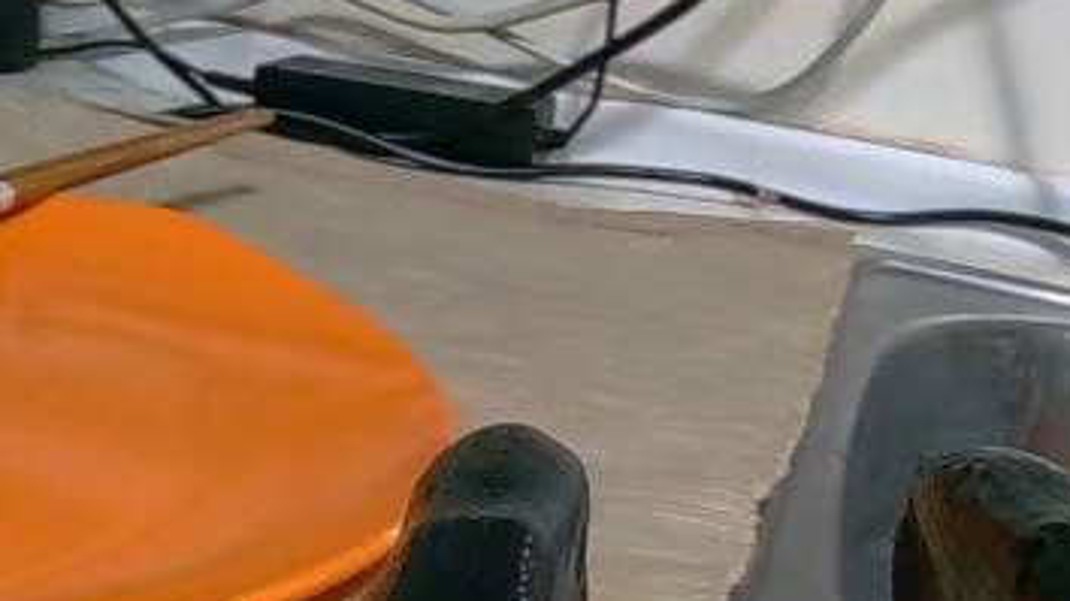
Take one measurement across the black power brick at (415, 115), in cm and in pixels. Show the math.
Physical size ≈ 14.1 cm
Edges: (251, 92), (547, 134)
Size in pixels = sqrt((547 - 251)^2 + (134 - 92)^2) = 299 px
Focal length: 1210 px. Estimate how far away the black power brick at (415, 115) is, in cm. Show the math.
Depth = focal length * physical size / size in pixels = 1210 * 14.1 / 299 = 57.1 cm
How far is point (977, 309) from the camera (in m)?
0.468
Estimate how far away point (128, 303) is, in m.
0.303
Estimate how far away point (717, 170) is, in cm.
58.2
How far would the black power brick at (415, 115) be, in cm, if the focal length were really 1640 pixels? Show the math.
Depth = focal length * physical size / size in pixels = 1640 * 14.1 / 299 = 77.3 cm
